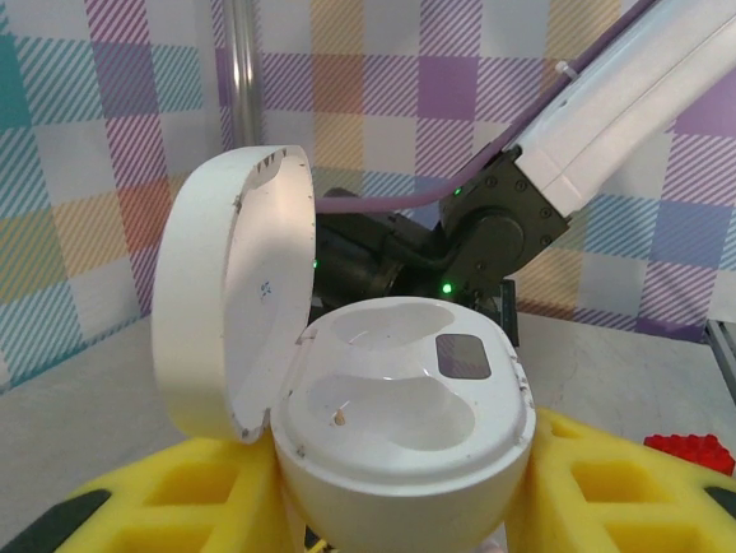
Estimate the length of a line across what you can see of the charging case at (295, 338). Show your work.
Actual span ~ 6.1 cm
Edges: (167, 222), (499, 522)
Apparent span = sqrt((499 - 167)**2 + (522 - 222)**2) = 447 px
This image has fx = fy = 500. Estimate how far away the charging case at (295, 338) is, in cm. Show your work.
Depth = focal length * actual span / apparent span = 500 * 6.1 / 447 = 6.8 cm
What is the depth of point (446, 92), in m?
0.730
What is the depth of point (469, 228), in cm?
28.8
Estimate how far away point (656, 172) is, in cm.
66.5
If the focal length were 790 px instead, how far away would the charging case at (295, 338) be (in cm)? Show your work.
Depth = focal length * actual span / apparent span = 790 * 6.1 / 447 = 10.8 cm
